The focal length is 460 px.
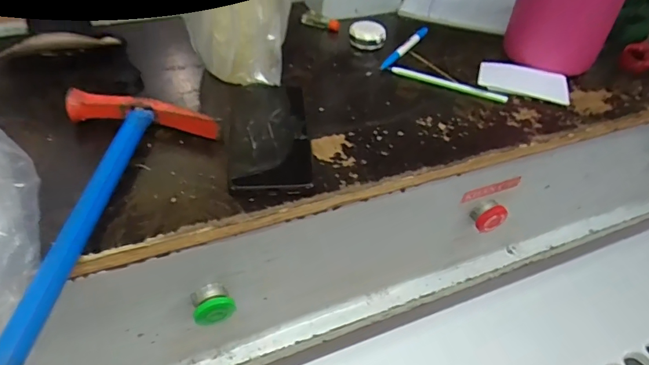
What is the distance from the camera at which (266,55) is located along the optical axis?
49.4cm

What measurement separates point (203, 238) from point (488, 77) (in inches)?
15.64

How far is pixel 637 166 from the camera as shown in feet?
2.20

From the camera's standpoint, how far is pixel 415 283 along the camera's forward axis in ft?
1.96

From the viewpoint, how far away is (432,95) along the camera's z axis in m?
0.54

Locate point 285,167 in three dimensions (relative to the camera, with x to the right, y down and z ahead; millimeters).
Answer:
(-52, -20, 615)

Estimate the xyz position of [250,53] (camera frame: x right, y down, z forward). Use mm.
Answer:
(-79, -137, 490)

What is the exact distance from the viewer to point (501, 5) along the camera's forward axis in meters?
0.76

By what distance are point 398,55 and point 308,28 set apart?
145 mm

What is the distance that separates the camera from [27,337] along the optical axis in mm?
287

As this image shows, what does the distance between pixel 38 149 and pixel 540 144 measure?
19.69 inches

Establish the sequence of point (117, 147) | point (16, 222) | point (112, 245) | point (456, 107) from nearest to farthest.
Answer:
point (16, 222) < point (112, 245) < point (117, 147) < point (456, 107)

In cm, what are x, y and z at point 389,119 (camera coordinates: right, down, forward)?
(7.0, -6.8, 50.0)

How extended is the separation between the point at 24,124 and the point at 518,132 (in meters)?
0.51

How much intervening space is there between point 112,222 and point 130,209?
1.8 cm

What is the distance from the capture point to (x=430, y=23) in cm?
67.6

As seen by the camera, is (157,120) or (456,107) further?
(456,107)

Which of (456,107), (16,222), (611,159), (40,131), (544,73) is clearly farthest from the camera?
(611,159)

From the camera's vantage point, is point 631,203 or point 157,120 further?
point 631,203

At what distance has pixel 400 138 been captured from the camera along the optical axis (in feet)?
1.56

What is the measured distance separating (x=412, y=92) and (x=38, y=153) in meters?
0.39

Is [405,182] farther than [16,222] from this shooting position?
Yes

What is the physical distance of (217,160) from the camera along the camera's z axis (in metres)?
0.43
